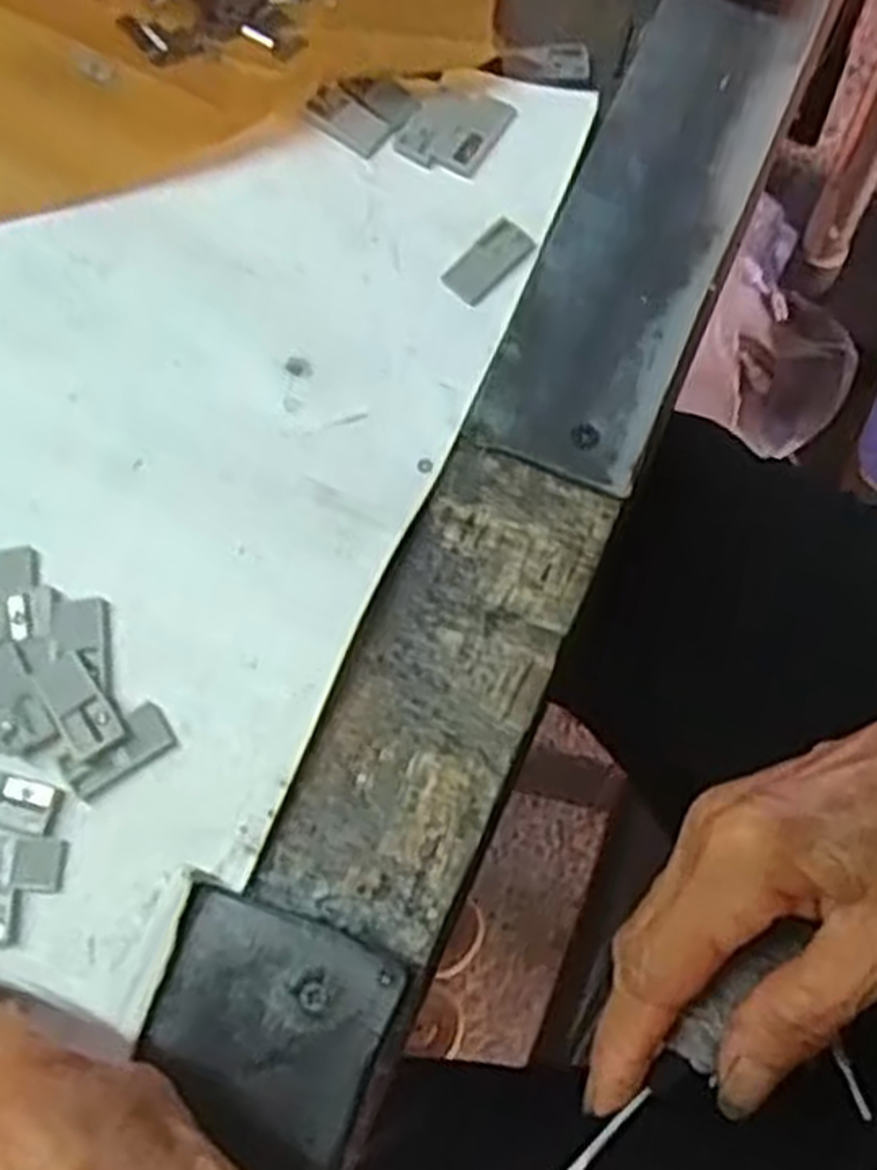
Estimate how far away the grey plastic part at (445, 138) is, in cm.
36.3
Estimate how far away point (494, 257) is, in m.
0.349
